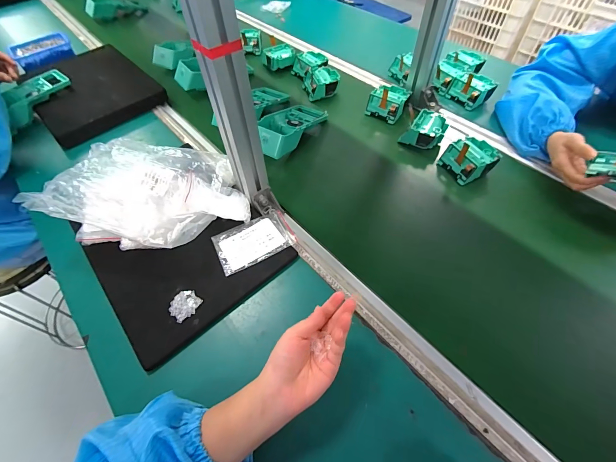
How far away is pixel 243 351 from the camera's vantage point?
388mm

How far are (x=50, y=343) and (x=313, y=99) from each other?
126.2 centimetres

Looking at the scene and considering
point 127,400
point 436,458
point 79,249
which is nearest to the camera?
point 436,458

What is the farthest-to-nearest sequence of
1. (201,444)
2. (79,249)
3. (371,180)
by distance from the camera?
(371,180) > (79,249) > (201,444)

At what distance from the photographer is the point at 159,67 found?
0.791 metres

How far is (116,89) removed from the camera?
27.96 inches

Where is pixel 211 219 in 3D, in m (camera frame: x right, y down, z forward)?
(-0.152, -0.019, 0.475)

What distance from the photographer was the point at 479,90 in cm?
65.1

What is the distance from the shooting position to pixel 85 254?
47.7 centimetres

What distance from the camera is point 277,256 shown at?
457 millimetres

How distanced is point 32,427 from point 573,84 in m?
1.798

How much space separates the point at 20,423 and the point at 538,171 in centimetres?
165.0

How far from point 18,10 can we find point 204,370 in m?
1.713

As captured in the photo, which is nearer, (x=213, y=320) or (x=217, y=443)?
(x=217, y=443)

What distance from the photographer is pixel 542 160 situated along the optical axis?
1.849ft

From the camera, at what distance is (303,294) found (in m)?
0.429

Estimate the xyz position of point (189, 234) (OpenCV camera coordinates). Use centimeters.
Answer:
(-17.1, 0.5, 43.6)

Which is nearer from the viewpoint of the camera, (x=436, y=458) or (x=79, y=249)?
(x=436, y=458)

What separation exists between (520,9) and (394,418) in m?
1.532

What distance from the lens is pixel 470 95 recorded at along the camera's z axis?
0.660 metres

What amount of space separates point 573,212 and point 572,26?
3.343 ft

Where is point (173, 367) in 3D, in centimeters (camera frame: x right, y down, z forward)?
(-16.9, 17.2, 38.1)

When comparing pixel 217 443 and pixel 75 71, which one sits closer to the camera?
pixel 217 443
